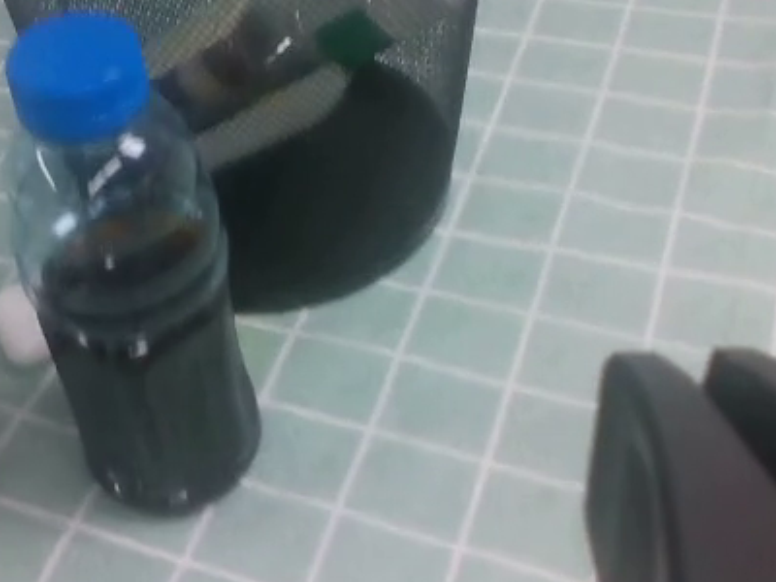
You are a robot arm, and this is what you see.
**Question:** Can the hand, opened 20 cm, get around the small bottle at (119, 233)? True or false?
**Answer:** True

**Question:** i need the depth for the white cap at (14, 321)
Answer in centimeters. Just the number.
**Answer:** 51.5

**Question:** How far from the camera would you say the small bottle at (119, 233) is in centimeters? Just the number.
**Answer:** 36.1

